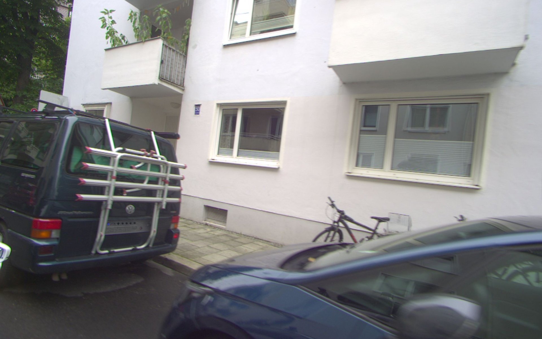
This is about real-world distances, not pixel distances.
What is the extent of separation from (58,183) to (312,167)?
3965 mm

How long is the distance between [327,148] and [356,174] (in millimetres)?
740

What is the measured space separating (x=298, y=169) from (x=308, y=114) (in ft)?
3.52

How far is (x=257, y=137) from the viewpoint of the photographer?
10028 millimetres

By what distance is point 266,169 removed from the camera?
598cm

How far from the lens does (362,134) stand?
5.13 m

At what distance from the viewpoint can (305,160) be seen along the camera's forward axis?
5.52 metres

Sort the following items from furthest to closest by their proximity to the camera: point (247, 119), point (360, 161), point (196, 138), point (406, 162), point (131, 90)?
1. point (247, 119)
2. point (131, 90)
3. point (196, 138)
4. point (360, 161)
5. point (406, 162)

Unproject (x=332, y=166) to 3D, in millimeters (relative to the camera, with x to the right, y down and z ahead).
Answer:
(1124, -184, 5222)

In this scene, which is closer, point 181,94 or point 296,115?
point 296,115

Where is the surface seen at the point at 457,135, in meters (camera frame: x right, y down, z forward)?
(4.80, -1.03, 7.22)

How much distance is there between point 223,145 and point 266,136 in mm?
3584

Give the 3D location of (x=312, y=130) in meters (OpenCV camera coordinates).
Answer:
(0.78, -0.89, 5.48)

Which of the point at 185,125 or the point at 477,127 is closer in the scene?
the point at 477,127

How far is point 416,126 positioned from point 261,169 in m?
4.67

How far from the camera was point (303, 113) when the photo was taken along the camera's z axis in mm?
5555

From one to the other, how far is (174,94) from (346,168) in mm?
5133

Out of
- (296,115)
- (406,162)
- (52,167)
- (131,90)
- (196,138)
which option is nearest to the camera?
(52,167)

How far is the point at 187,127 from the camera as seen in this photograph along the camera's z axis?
7269 mm

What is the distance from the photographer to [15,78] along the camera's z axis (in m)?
17.8

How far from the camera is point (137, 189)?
322cm

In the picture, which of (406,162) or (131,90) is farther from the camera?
(131,90)

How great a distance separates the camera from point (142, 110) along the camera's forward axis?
29.1 feet
